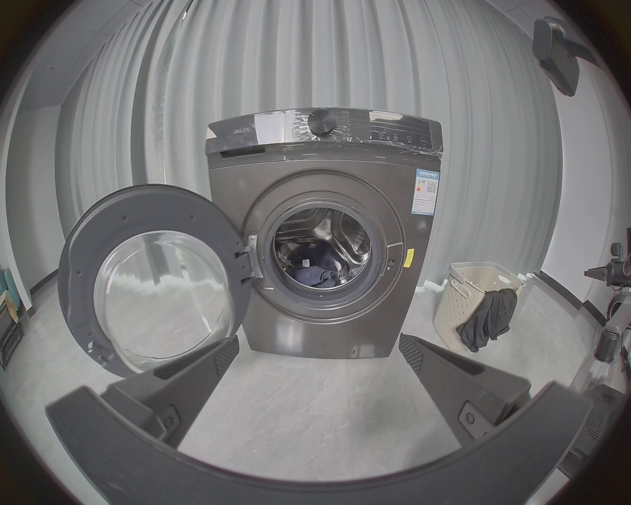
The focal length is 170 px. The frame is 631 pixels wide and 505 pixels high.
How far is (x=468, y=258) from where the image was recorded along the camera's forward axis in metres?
0.99

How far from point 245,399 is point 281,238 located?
26.78 inches

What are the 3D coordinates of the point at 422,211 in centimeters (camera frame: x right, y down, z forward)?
(27.3, -10.2, 38.4)

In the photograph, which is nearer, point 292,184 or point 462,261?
point 292,184

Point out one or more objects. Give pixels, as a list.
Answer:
- door (150, 275)

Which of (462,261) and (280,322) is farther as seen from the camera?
(462,261)

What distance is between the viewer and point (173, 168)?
2.686 ft

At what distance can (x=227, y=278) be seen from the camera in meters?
0.40

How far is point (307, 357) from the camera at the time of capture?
0.64 metres

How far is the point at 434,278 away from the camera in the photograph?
108.8cm

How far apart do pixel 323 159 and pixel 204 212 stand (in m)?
0.28

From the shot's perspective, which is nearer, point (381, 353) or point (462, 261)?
point (381, 353)

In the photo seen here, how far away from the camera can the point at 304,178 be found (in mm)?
386

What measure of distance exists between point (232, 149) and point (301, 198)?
210 millimetres

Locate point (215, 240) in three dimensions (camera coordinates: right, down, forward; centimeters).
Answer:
(-22.6, -2.5, 35.1)

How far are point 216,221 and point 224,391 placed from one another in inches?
24.77

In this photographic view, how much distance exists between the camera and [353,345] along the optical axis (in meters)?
0.59

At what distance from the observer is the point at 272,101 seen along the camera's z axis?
0.72 meters
